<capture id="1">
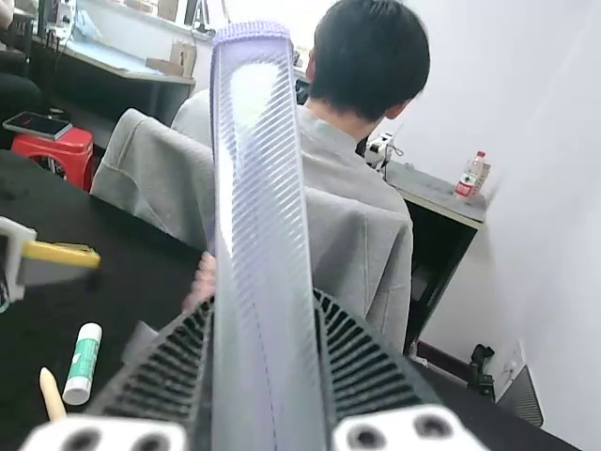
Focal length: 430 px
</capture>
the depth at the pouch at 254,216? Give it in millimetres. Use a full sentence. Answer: The picture puts the pouch at 254,216 at a depth of 121 mm.
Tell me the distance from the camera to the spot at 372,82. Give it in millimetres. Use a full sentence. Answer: Along the camera's viewing axis, the spot at 372,82 is 655 mm out.
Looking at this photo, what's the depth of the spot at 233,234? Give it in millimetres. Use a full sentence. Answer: The spot at 233,234 appears at a camera distance of 119 mm.
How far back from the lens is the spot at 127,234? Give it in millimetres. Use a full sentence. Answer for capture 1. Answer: Measured from the camera, the spot at 127,234 is 603 mm away.
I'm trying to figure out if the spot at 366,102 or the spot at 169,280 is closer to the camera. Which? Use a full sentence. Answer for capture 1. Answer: Out of the spot at 366,102 and the spot at 169,280, closest to the camera is the spot at 169,280.
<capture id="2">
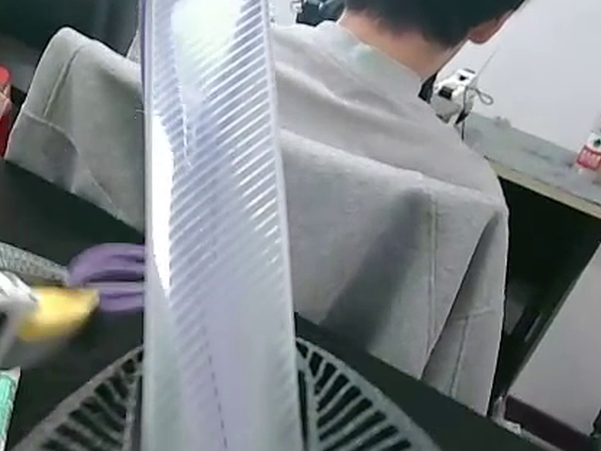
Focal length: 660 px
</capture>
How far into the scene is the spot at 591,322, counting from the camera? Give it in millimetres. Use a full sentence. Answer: The camera sees the spot at 591,322 at a depth of 1873 mm.
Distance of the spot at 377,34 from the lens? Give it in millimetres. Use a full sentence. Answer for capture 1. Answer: The distance between the lens and the spot at 377,34 is 636 mm.
